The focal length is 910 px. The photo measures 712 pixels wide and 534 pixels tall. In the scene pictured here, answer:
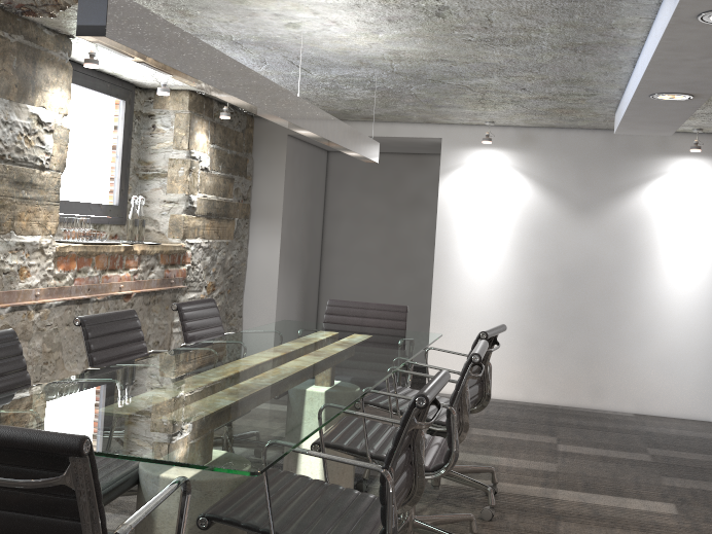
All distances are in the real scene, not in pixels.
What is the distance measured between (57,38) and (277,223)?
128 inches

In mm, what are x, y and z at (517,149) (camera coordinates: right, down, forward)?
(1265, -923, 7155)

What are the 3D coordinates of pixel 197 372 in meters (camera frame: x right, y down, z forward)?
(-0.55, 0.37, 3.17)

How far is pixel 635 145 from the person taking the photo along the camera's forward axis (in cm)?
696

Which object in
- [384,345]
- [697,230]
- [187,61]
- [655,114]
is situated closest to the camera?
[187,61]

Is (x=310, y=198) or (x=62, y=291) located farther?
(x=310, y=198)

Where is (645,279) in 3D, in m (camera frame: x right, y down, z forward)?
(2.20, 0.09, 6.97)

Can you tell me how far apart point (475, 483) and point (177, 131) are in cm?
338

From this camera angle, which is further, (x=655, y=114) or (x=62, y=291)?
(x=655, y=114)

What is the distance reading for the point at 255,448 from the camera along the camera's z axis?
216cm

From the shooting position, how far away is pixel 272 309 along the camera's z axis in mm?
7620

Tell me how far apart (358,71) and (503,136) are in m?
2.33

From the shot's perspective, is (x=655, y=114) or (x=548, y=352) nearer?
(x=655, y=114)

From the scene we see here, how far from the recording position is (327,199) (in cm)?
890

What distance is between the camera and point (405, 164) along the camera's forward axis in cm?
873

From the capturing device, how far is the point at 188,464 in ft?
6.50

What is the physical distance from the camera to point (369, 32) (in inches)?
163

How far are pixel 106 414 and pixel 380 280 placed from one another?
21.2ft

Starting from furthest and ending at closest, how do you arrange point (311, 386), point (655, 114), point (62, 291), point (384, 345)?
1. point (655, 114)
2. point (62, 291)
3. point (384, 345)
4. point (311, 386)

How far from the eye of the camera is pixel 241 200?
24.2 feet

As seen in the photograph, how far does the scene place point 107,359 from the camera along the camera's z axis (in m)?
3.62

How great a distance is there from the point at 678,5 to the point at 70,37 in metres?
3.13

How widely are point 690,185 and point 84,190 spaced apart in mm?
4390
